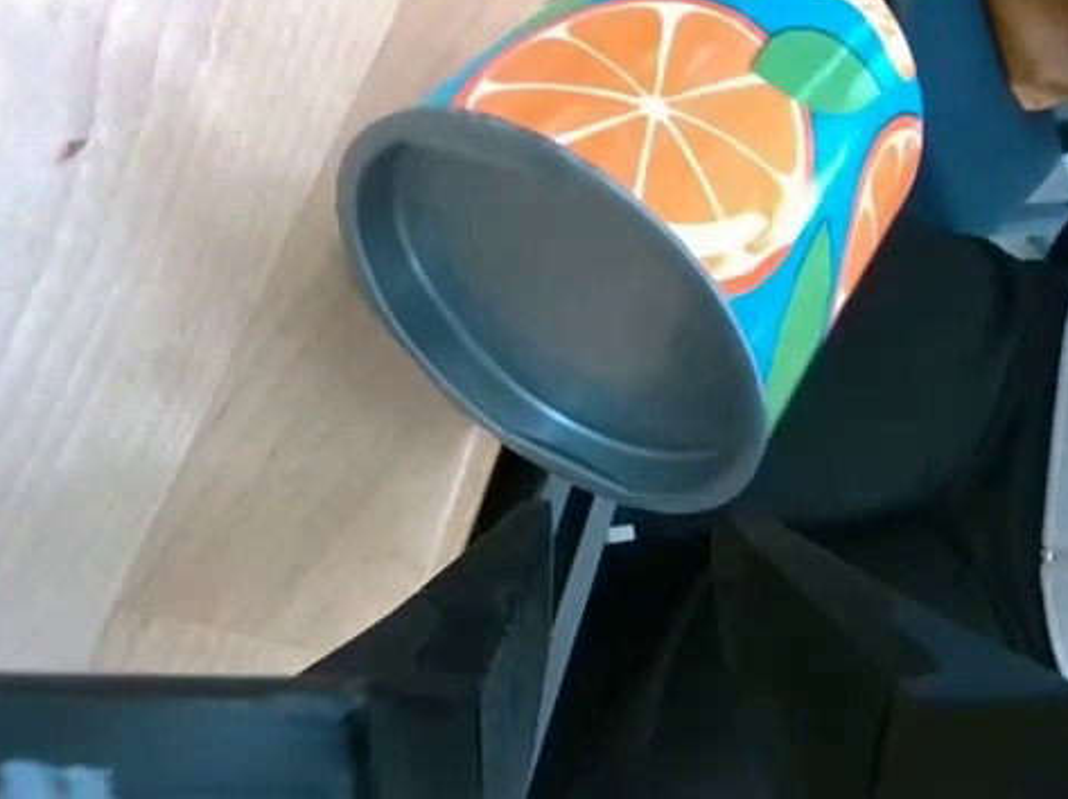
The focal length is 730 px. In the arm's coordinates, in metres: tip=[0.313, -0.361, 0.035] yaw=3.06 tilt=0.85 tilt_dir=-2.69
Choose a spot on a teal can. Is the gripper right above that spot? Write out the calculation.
Teal can: at (617, 213)
Spot straight below the gripper: (488, 512)
Gap right in the image ~ -0.033 m, ignoring height (the point only appears right of the landing spot because of the viewpoint)
Gap up in the image ~ 0.034 m
Image right, in the arm's axes = (cos(yaw), sin(yaw)) = (cos(3.06), sin(3.06)) = (-0.997, 0.082)
Image up, in the arm's axes = (-sin(yaw), cos(yaw)) = (-0.082, -0.997)
Move = gap right * image right + gap up * image up = -0.033 * (-0.997, 0.082) + 0.034 * (-0.082, -0.997) = (0.030, -0.037) m
Goal = tip + move = (0.313, -0.361) + (0.030, -0.037) = (0.343, -0.398) m
Distance to move = sqrt(0.030**2 + (-0.037)**2) = 0.048 m
Lined up (within 0.02 m)? 0.048 >= 0.02, so no
